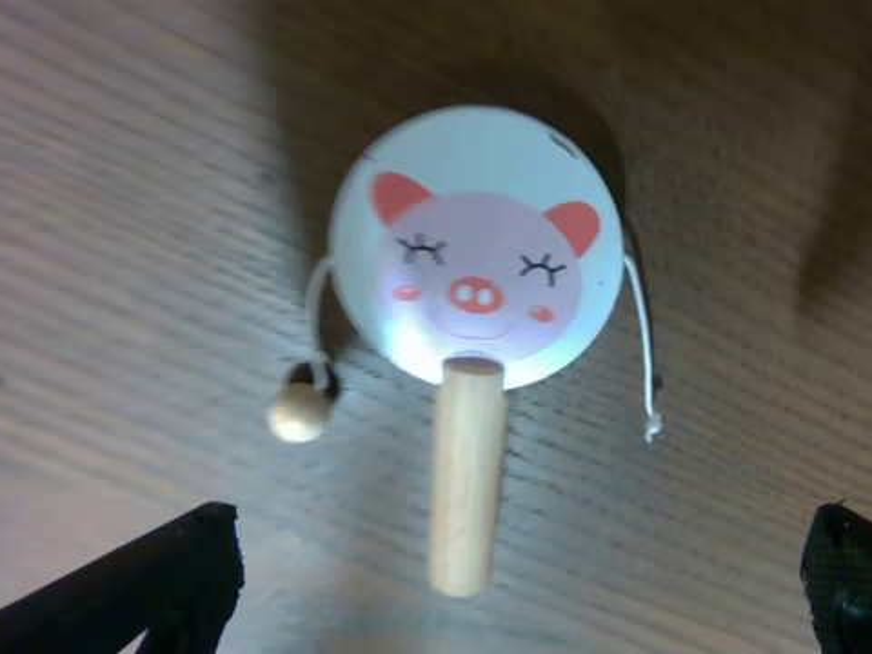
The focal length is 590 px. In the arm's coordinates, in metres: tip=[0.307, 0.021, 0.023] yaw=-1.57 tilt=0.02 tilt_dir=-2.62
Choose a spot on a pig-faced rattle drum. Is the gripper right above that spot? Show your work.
Pig-faced rattle drum: at (478, 260)
Spot straight below the gripper: (507, 442)
Offset right in the image ≈ -0.004 m
Offset up in the image ≈ 0.038 m
Image right, in the arm's axes = (cos(yaw), sin(yaw)) = (cos(-1.57), sin(-1.57)) = (0.001, -1.000)
Image up, in the arm's axes = (-sin(yaw), cos(yaw)) = (1.000, 0.001)
Move = offset right × image right + offset up × image up = -0.004 × (0.001, -1.000) + 0.038 × (1.000, 0.001) = (0.038, 0.004) m
Goal = tip + move = (0.307, 0.021) + (0.038, 0.004) = (0.345, 0.025) m
Length of the move = √(0.038² + 0.004²) = 0.038 m
Lined up (within 0.02 m)? 0.038 ≥ 0.02, so no
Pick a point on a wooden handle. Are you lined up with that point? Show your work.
Wooden handle: at (469, 400)
Spot straight below the gripper: (507, 442)
Offset right in the image ≈ -0.007 m
Offset up in the image ≈ 0.012 m
Image right, in the arm's axes = (cos(yaw), sin(yaw)) = (cos(-1.57), sin(-1.57)) = (0.001, -1.000)
Image up, in the arm's axes = (-sin(yaw), cos(yaw)) = (1.000, 0.001)
Move = offset right × image right + offset up × image up = -0.007 × (0.001, -1.000) + 0.012 × (1.000, 0.001) = (0.012, 0.007) m
Goal = tip + move = (0.307, 0.021) + (0.012, 0.007) = (0.319, 0.028) m
Length of the move = √(0.012² + 0.007²) = 0.014 m
Lined up (within 0.02 m)? 0.014 < 0.02, so yes
